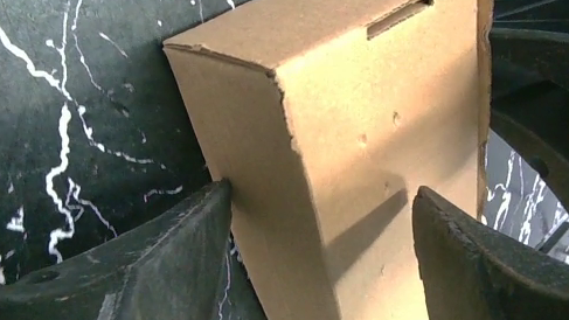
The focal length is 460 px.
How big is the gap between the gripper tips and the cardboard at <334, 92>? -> Looks like 4.7 centimeters.
